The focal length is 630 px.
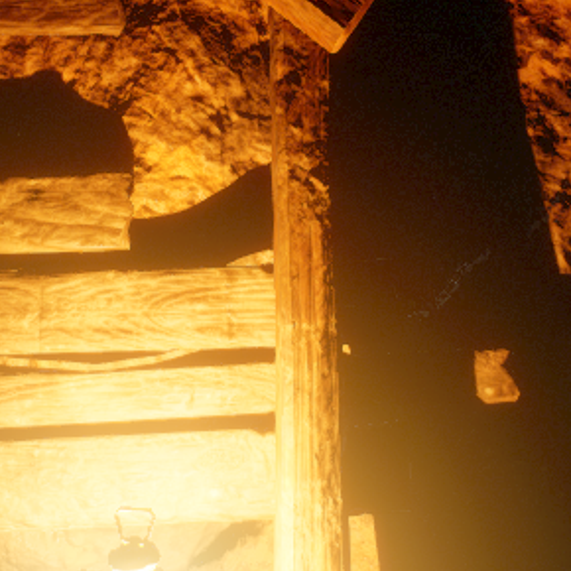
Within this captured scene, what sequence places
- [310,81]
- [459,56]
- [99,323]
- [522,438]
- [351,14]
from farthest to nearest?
1. [522,438]
2. [459,56]
3. [99,323]
4. [310,81]
5. [351,14]

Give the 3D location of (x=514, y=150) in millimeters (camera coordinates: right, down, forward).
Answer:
(838, -503, 2286)

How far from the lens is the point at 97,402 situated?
78.0 inches

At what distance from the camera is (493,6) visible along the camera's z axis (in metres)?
2.21

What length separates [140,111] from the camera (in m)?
1.99

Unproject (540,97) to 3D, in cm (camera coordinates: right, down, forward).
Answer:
(93, -69, 225)

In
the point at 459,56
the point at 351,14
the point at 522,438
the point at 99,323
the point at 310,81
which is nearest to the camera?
the point at 351,14

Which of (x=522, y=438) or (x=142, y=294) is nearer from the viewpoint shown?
(x=142, y=294)

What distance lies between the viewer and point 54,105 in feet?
6.78

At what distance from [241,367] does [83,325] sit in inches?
19.5

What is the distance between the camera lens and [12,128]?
2.06m

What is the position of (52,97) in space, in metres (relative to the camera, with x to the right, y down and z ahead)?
(-0.81, -0.65, 2.08)

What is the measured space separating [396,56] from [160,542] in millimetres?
1974

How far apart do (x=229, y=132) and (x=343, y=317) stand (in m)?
0.72

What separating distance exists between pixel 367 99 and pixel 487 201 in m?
0.62

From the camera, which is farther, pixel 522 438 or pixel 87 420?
pixel 522 438

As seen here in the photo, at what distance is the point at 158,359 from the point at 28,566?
0.85m

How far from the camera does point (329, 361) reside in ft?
5.84

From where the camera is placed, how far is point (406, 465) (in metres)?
2.11

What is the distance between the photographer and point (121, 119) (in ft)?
6.59

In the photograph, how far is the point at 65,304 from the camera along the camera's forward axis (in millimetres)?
1949

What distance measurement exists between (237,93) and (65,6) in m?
0.63

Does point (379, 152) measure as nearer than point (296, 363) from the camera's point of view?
No
